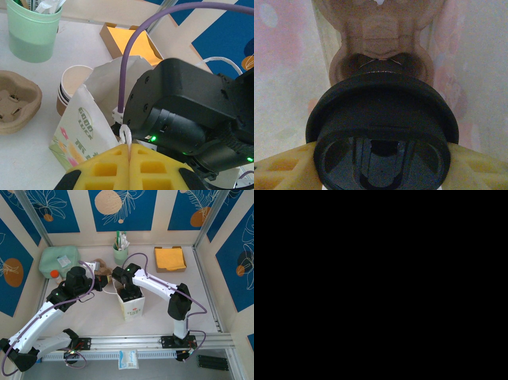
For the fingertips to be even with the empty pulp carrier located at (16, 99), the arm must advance 21.2 cm.
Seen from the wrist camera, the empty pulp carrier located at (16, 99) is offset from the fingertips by 23.3 cm to the left.
